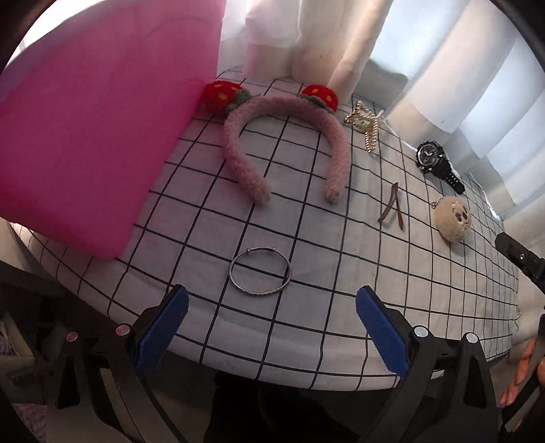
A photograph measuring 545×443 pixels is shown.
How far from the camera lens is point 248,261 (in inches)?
7.08

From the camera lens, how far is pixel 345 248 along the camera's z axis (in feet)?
0.648

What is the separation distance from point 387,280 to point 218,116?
0.280 meters

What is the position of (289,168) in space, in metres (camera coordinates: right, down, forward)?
(0.019, -0.063, 0.223)

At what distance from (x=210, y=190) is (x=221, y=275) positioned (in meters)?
0.084

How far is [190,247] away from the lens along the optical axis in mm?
176

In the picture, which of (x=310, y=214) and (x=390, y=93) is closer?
(x=310, y=214)

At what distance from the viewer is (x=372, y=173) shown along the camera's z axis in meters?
0.241

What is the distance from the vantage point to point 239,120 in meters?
0.212

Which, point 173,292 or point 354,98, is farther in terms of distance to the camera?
point 354,98

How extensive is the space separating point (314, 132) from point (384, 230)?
15.1cm

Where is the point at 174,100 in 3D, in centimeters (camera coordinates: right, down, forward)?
(-9.8, -12.6, 16.5)

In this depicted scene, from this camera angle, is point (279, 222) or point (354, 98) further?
point (354, 98)

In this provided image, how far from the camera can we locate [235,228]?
0.189m

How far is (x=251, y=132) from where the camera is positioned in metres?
0.237

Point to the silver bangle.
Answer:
(260, 274)

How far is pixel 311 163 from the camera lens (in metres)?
0.231

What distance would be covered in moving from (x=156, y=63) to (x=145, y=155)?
8.4 centimetres
